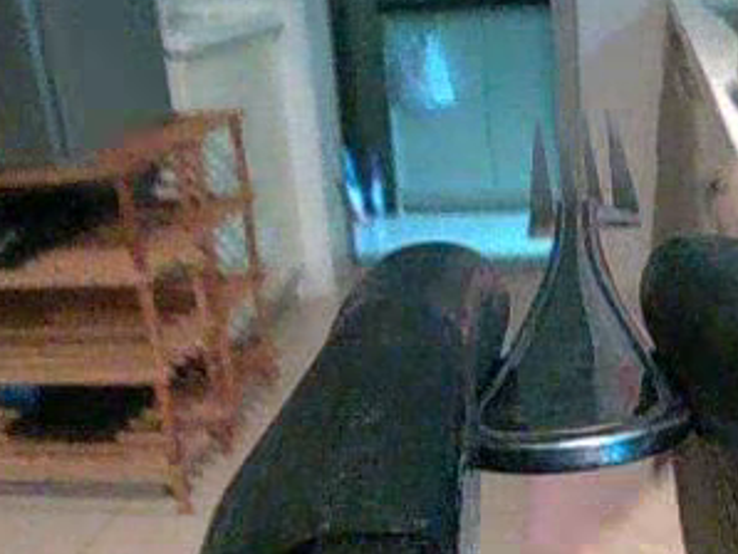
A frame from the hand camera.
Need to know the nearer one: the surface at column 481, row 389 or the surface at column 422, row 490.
the surface at column 422, row 490

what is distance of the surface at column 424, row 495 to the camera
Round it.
6 centimetres

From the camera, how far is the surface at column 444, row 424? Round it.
7 centimetres

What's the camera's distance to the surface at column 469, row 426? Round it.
8 centimetres

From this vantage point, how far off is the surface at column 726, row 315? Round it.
8 centimetres

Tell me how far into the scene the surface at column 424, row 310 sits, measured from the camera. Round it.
8 centimetres

